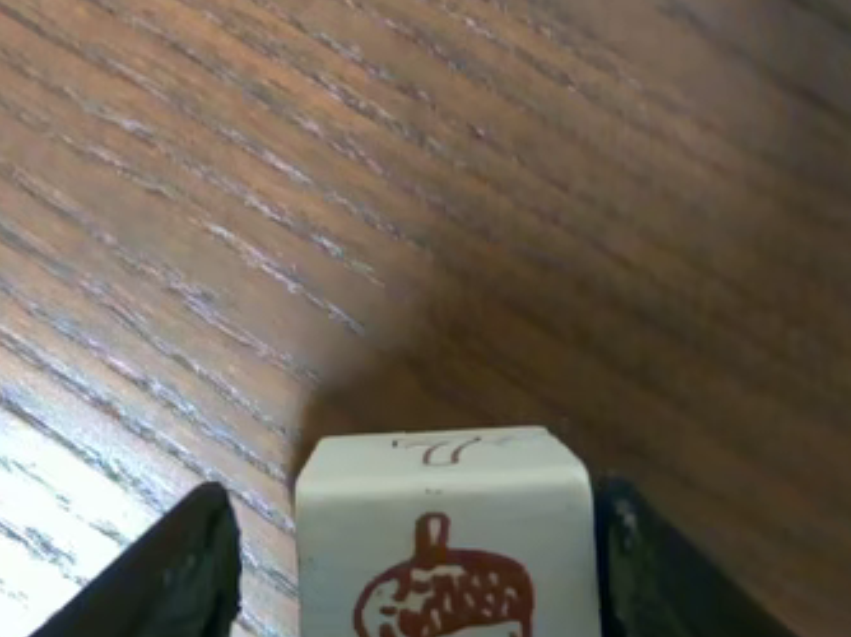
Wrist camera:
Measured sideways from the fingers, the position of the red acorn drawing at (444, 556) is 0.5 cm to the right.
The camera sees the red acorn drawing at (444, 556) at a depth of 8.9 cm.
